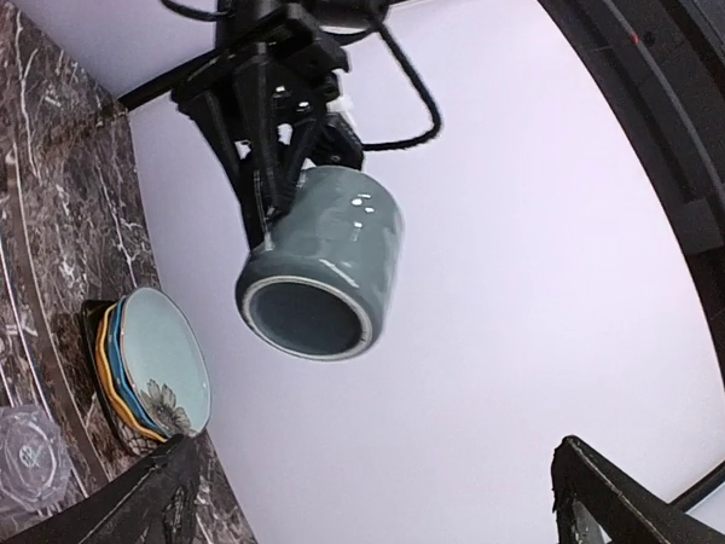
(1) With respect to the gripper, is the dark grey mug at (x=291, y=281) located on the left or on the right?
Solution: left
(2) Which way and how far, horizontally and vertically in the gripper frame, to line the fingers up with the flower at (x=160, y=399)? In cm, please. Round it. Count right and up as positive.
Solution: -26, -25
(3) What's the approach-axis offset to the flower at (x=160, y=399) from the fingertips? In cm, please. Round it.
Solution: 25
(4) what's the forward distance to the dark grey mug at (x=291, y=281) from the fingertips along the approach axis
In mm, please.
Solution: 100
